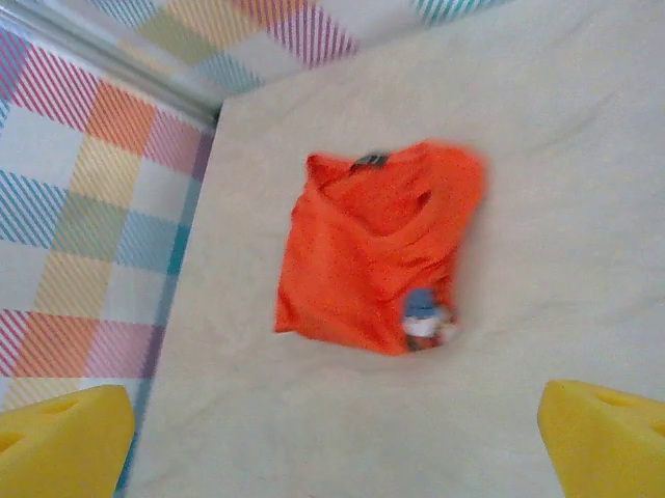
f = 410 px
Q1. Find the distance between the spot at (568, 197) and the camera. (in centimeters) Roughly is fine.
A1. It's roughly 29 cm from the lens.

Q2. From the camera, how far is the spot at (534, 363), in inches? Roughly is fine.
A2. 11 in or so.

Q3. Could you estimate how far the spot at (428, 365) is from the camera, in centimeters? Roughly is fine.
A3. Roughly 33 cm.

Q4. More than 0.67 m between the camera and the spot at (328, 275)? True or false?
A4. false

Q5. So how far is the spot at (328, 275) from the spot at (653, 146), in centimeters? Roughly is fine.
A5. My estimate is 25 cm.

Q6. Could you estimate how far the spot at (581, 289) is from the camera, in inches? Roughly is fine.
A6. Close to 11 in.

